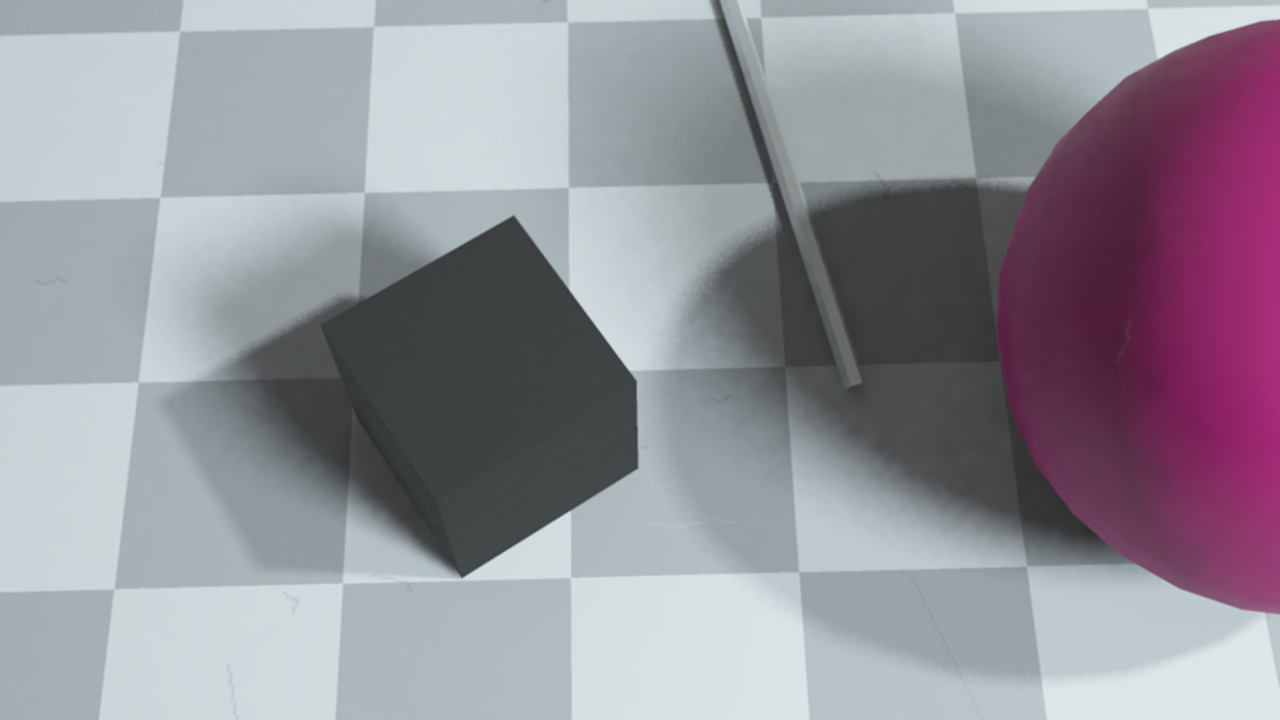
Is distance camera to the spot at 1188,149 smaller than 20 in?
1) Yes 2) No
1)
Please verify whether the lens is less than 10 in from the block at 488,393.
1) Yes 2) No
1)
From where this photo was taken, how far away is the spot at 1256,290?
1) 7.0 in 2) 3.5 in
1)
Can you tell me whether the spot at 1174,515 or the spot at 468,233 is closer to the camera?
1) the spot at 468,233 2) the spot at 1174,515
2)
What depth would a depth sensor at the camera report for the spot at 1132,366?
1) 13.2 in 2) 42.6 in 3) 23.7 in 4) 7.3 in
4)
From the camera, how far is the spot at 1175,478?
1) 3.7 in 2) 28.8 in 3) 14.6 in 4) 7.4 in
4)
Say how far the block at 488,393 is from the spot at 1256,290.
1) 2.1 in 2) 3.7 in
2)
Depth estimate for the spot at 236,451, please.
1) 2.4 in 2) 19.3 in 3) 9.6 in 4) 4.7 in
3)
